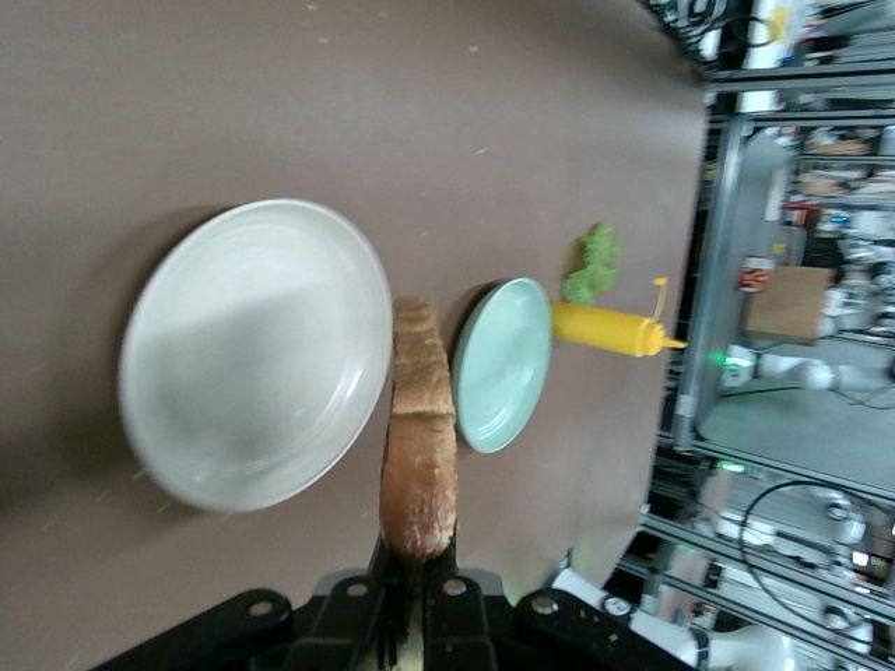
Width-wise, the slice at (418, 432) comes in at 19 mm.
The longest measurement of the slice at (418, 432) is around 37 mm.
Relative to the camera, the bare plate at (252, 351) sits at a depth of 356 mm.
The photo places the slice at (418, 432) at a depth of 144 mm.
